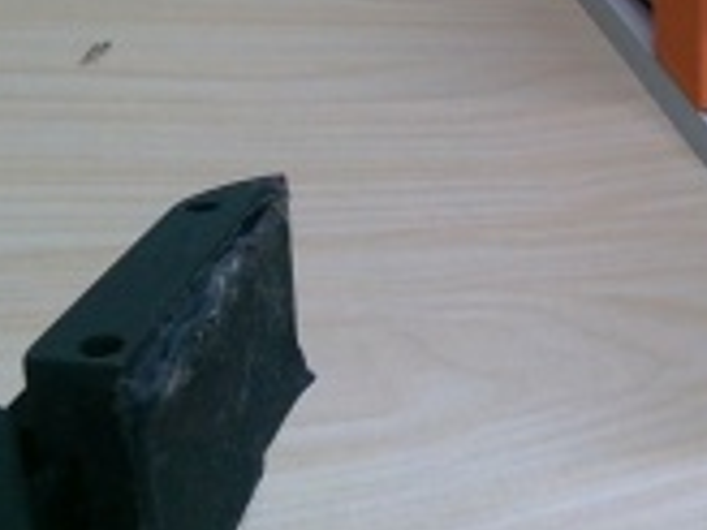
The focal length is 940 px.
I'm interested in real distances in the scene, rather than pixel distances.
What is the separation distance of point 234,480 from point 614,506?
0.427ft

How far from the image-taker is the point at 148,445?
7.4 centimetres

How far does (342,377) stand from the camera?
220 mm

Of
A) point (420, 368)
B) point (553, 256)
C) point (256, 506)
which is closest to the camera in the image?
point (256, 506)

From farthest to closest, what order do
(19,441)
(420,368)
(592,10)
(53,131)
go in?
(592,10)
(53,131)
(420,368)
(19,441)

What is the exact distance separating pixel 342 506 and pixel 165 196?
0.106m

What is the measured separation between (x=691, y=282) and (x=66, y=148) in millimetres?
177

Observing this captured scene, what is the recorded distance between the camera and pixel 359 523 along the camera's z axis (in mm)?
193

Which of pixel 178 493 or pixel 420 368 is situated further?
pixel 420 368

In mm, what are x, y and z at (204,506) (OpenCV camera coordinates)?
(-12, 20, 84)

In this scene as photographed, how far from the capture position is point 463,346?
22.9 centimetres

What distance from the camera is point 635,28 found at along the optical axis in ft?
1.120

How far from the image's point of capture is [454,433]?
210 millimetres

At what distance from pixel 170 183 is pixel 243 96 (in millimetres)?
48

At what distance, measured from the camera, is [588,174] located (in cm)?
28.7

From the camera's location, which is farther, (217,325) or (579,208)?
(579,208)

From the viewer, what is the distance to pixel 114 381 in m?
0.072

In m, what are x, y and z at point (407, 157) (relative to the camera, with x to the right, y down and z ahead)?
(0.017, -0.033, 0.285)

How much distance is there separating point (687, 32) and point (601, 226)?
86 mm

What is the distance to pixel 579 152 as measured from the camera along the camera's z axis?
0.965ft

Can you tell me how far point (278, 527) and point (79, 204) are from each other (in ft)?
0.355

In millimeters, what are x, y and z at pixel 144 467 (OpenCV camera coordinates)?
(-15, 15, 74)

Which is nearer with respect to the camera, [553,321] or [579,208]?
[553,321]
